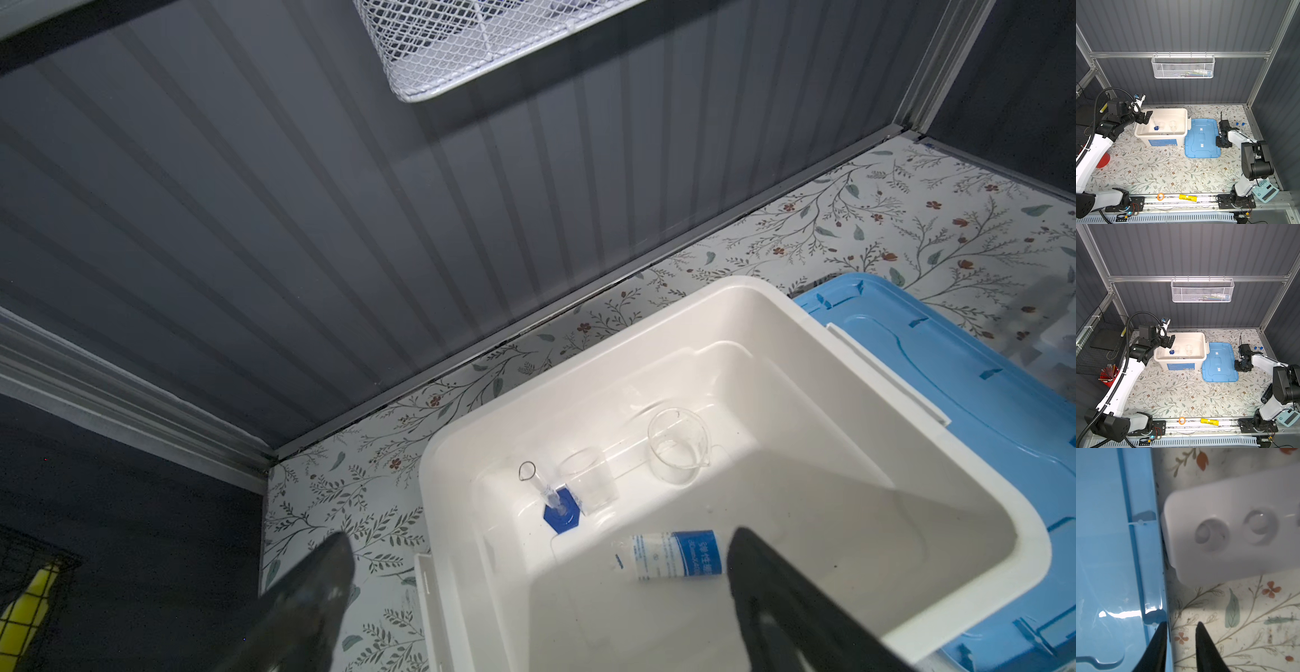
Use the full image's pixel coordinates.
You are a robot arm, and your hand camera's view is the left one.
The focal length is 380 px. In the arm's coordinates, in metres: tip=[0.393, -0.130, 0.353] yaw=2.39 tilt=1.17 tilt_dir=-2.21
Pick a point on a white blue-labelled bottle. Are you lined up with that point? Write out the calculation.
White blue-labelled bottle: at (670, 555)
Where the gripper would land if lowered vertically: (627, 634)
Offset right in the picture ~ 0.048 m
Offset up in the picture ~ 0.053 m
Picture right, in the arm's axes = (cos(yaw), sin(yaw)) = (cos(2.39), sin(2.39)) = (-0.731, 0.683)
Picture up, in the arm's axes = (-sin(yaw), cos(yaw)) = (-0.683, -0.731)
Move = offset right * picture right + offset up * picture up = 0.048 * (-0.731, 0.683) + 0.053 * (-0.683, -0.731) = (-0.071, -0.006) m
Goal = tip + move = (0.393, -0.130) + (-0.071, -0.006) = (0.322, -0.136) m
Length of the move = sqrt((-0.071)**2 + (-0.006)**2) = 0.071 m
Lined up (within 0.02 m)? 0.071 >= 0.02, so no
